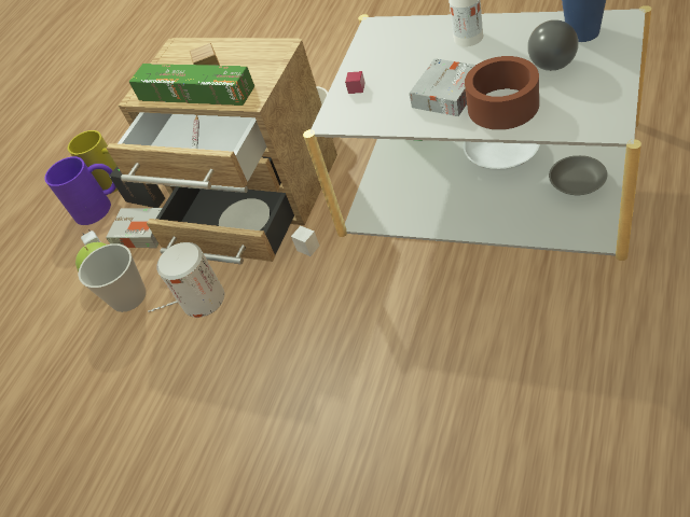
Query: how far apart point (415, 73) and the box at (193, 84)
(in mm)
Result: 335
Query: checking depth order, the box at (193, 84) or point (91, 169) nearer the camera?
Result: box at (193, 84)
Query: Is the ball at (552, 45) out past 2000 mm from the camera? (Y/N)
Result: N.
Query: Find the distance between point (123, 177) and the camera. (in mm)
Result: 1100
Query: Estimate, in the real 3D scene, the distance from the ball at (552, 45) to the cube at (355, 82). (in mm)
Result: 285
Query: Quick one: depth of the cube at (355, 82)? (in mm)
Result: 1070
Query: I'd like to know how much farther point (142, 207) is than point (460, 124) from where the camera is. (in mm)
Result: 386
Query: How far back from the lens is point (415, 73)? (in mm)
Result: 1085
